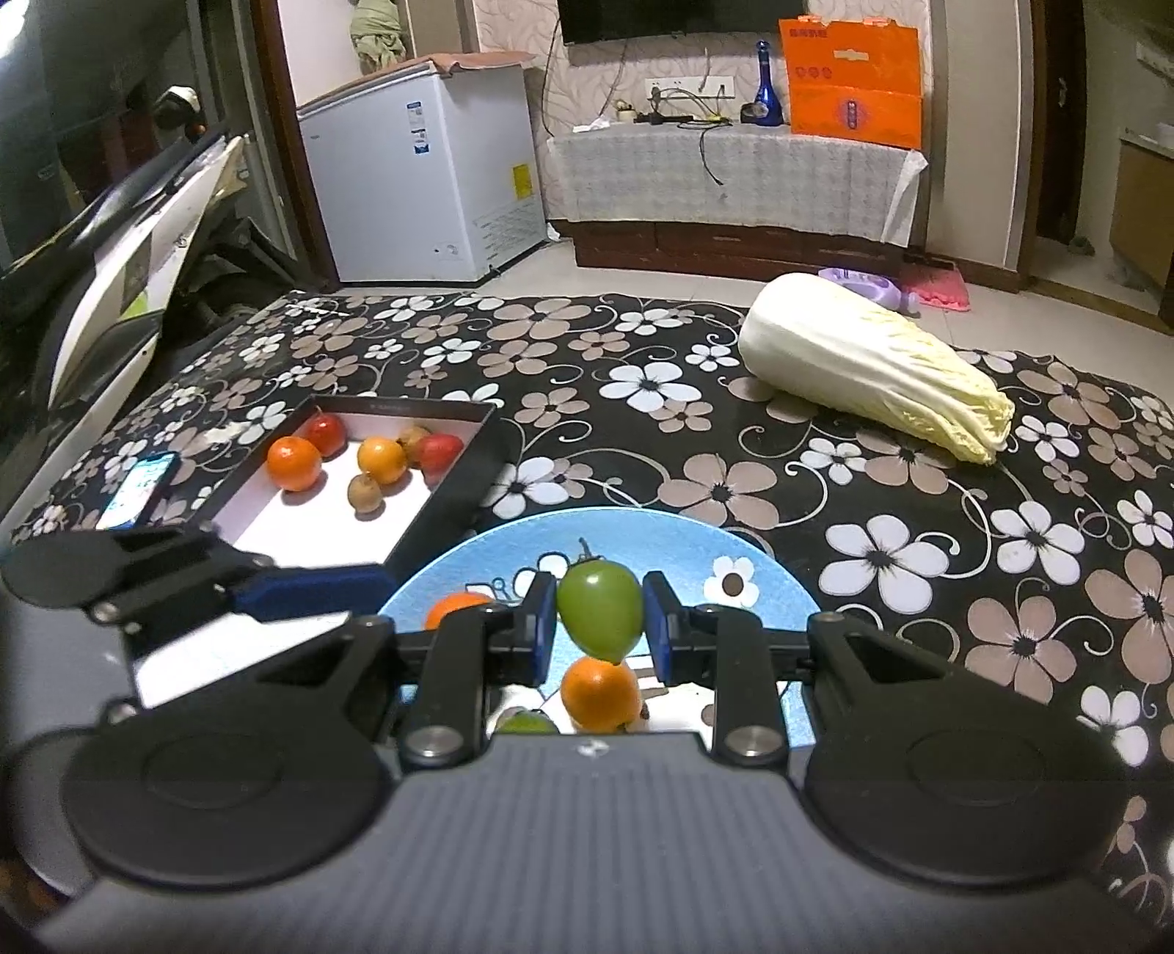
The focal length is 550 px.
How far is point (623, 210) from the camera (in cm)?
173.6
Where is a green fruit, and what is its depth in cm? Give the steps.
Location: (601, 601)
Edges: (567, 571), (637, 641)
Size in the image = √((637 - 567)² + (641 - 571)²) = 99 px
Physical size ≈ 2.7 cm
Distance from the camera = focal length · physical size / size in the image = 550 · 2.7 / 99 = 15.0 cm
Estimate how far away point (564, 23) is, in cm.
165.1
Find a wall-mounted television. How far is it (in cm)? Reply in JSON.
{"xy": [588, 21], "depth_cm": 161.9}
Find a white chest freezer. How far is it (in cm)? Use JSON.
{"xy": [422, 160], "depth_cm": 165.7}
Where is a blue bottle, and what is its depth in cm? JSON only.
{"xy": [768, 111], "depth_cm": 150.6}
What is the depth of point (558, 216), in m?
2.265
